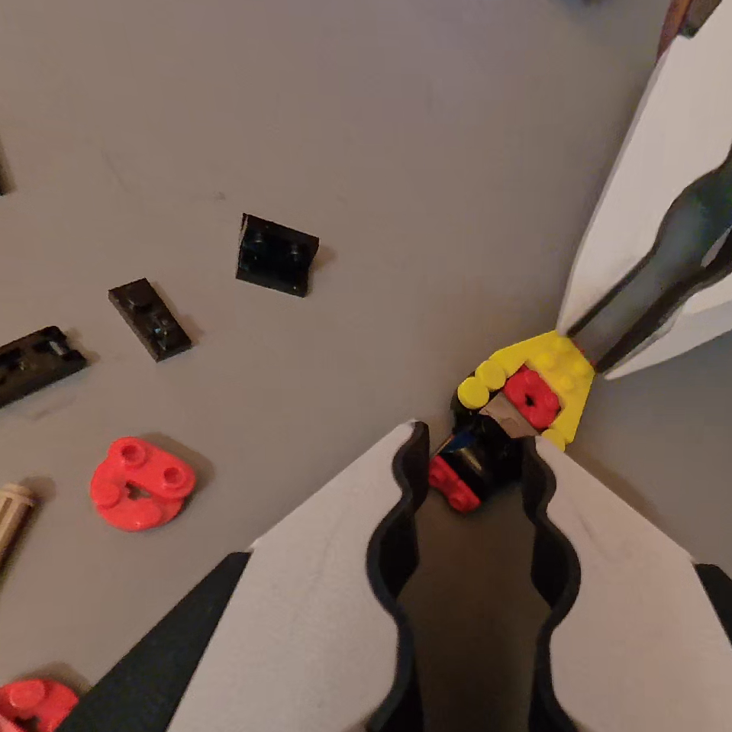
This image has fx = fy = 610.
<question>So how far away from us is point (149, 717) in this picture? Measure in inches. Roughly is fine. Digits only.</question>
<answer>3</answer>
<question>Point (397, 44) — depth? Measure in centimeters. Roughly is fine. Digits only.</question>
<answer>21</answer>
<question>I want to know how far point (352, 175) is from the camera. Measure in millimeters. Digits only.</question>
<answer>185</answer>
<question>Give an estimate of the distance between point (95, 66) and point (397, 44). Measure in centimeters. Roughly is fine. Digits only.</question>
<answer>9</answer>
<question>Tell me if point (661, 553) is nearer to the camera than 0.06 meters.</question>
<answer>no</answer>
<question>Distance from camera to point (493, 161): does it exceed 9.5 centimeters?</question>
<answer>yes</answer>
